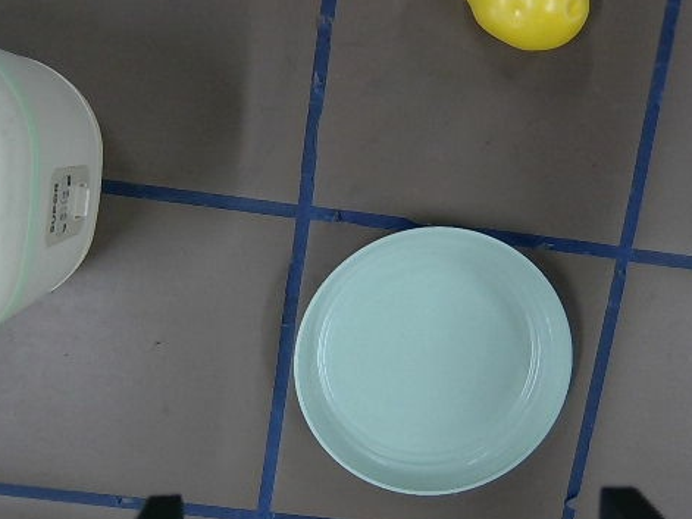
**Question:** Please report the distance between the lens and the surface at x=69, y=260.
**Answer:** Approximately 422 mm.

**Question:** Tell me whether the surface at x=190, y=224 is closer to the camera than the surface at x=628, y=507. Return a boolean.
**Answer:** False

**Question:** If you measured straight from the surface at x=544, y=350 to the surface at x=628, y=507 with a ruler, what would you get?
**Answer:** Approximately 377 mm.

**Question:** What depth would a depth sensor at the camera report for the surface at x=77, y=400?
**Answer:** Approximately 508 mm.

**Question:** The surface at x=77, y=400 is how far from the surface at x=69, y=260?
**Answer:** Approximately 139 mm.

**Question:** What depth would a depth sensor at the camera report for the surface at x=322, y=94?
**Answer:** Approximately 476 mm.

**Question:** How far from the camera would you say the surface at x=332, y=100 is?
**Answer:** Approximately 477 mm.

